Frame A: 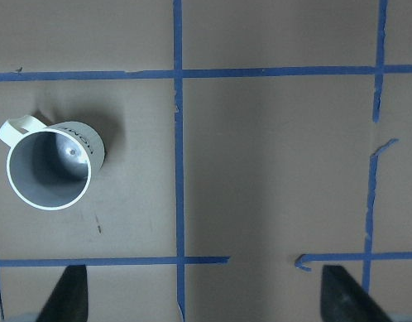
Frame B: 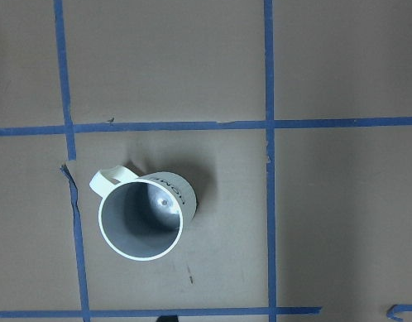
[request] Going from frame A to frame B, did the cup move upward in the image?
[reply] No
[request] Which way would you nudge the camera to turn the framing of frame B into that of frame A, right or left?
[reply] Right
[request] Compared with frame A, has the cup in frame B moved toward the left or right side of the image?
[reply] Right
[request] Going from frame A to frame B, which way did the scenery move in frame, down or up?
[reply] Down
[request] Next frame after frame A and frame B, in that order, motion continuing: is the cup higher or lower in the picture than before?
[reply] Lower
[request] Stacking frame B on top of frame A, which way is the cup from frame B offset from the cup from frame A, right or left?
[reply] Right
